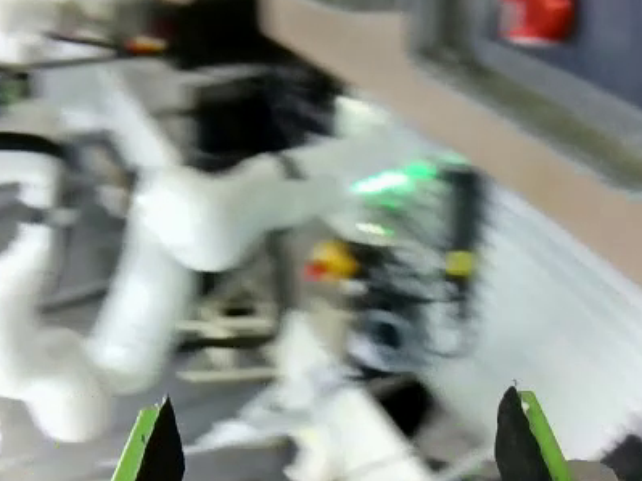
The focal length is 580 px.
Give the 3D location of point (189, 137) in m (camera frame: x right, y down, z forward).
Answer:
(-0.621, -0.492, 2.727)

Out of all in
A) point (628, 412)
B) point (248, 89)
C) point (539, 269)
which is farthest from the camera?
point (248, 89)

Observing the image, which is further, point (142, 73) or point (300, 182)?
point (142, 73)

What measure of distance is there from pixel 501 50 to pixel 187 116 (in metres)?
2.424

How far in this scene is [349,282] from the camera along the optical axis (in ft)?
3.809

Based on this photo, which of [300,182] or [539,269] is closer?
[539,269]

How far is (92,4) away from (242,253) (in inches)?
63.73

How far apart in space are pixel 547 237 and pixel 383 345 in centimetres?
46.3

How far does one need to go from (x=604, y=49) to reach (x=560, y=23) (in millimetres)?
40

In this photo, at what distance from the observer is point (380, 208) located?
93.3 cm

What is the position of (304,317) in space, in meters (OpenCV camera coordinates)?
(-0.033, 0.159, 1.211)

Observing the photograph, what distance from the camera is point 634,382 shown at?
62.2cm

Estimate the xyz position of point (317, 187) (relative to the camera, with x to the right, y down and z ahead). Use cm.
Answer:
(-0.4, -7.9, 87.5)

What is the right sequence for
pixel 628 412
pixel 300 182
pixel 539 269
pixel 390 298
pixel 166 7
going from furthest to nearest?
1. pixel 166 7
2. pixel 390 298
3. pixel 300 182
4. pixel 539 269
5. pixel 628 412

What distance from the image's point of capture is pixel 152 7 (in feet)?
6.218

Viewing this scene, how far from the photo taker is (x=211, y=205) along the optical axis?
769 mm

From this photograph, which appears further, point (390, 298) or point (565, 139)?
point (390, 298)

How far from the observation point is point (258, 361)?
8.757 ft

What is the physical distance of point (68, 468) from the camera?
290.8 centimetres

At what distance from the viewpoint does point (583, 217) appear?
48.4 centimetres

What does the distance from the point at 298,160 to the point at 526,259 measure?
359mm

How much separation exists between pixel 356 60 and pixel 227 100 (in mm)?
2064

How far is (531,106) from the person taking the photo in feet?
1.549
